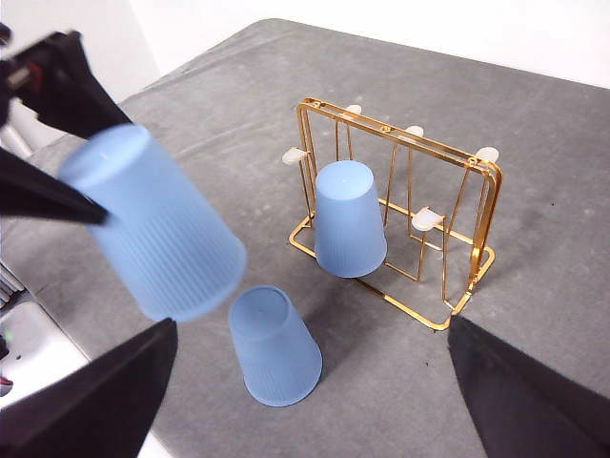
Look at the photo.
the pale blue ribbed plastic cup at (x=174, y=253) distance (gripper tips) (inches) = 5.5
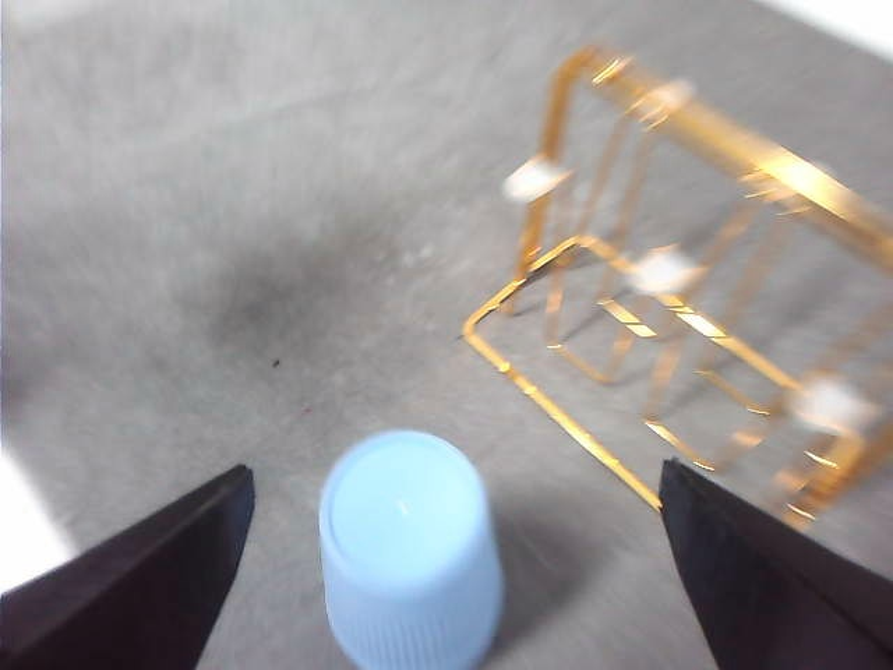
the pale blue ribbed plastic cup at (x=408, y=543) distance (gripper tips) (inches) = 3.8
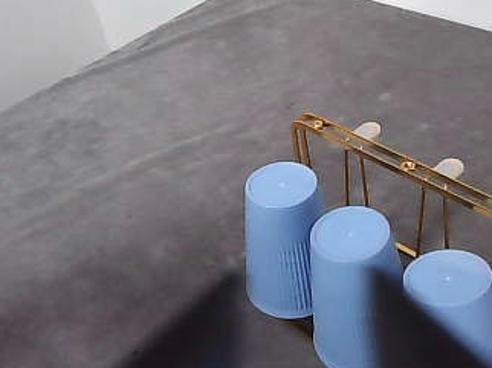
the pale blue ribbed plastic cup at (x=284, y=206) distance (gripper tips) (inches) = 15.3
